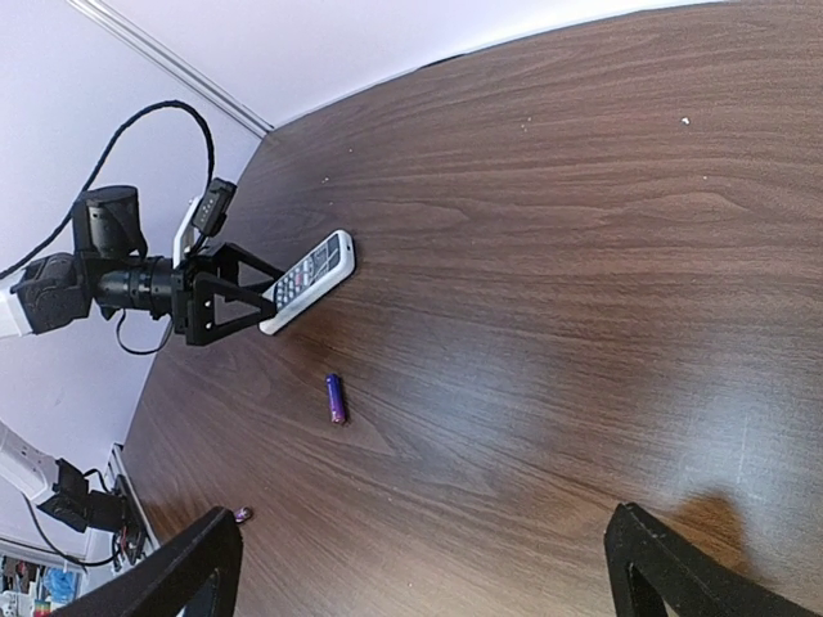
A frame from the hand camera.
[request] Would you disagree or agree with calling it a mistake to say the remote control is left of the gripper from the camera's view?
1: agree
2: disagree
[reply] 2
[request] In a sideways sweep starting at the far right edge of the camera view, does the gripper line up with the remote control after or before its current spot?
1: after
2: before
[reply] 1
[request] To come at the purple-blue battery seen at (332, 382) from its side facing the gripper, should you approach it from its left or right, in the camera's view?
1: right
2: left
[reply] 1
